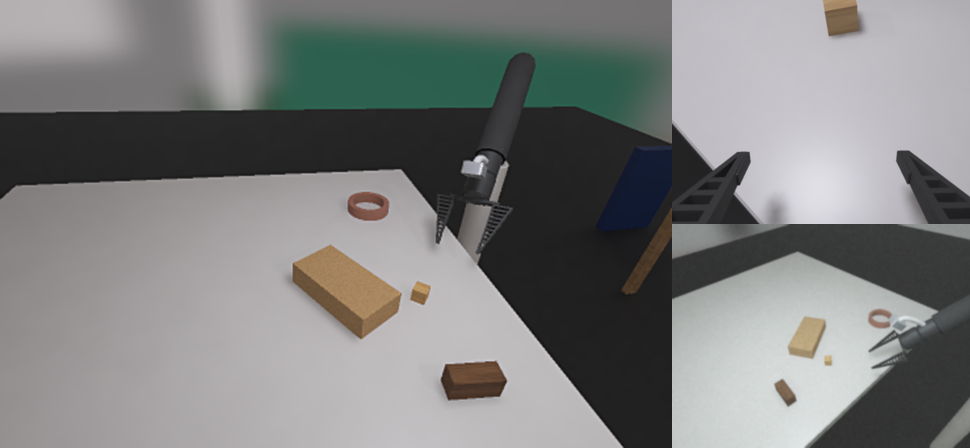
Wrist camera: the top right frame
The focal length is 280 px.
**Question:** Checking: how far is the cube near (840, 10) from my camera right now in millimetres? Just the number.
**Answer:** 215

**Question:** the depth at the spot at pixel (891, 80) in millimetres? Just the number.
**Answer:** 202

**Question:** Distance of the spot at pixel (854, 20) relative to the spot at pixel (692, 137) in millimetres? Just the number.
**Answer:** 153

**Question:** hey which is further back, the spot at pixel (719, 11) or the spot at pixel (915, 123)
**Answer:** spot at pixel (719, 11)

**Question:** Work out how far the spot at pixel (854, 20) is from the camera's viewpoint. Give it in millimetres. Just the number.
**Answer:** 224

